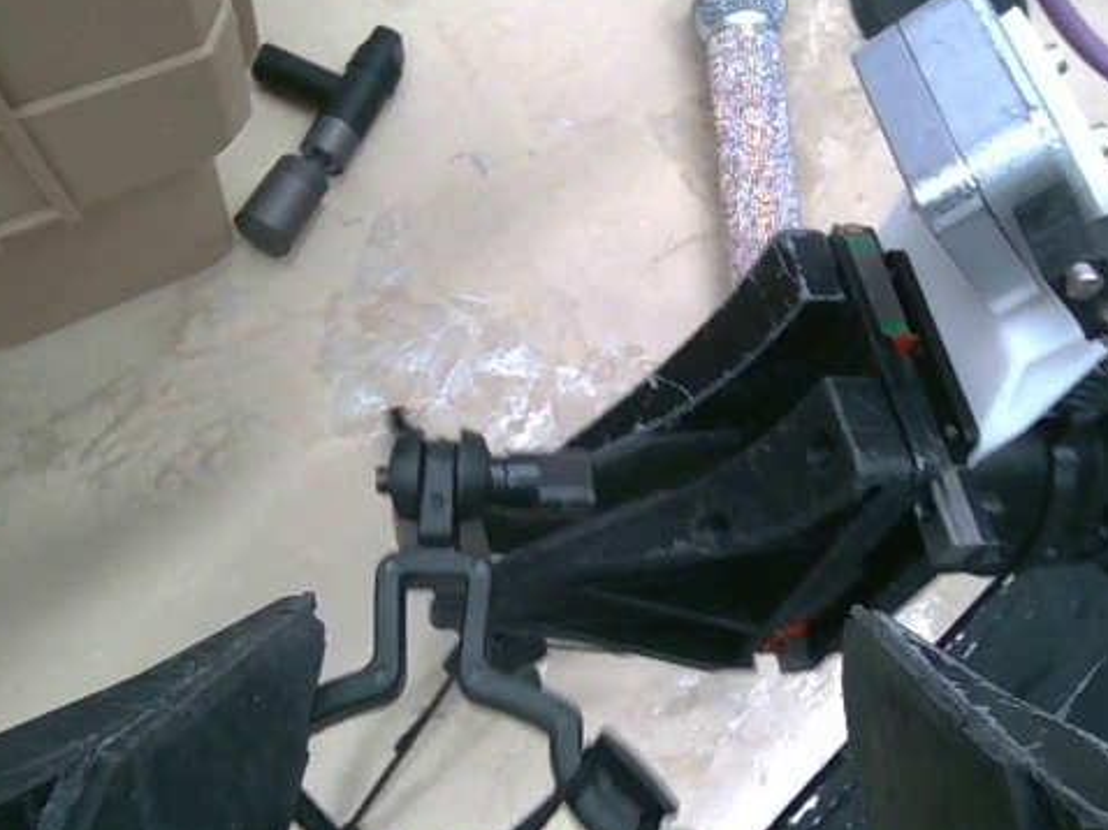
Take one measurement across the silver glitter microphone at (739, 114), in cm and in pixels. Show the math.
True span ≈ 3.8 cm
Edges: (713, 116), (788, 111)
Span in pixels = √((788 - 713)² + (116 - 111)²) = 75 px
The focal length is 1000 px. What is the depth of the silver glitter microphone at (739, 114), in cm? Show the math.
Depth = focal length · true span / span in pixels = 1000 · 3.8 / 75 = 50.7 cm
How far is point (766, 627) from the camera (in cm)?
23.7
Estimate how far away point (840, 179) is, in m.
0.55
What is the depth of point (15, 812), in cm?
7.2
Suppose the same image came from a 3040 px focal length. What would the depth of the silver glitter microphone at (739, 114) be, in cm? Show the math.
Depth = focal length · true span / span in pixels = 3040 · 3.8 / 75 = 154.0 cm
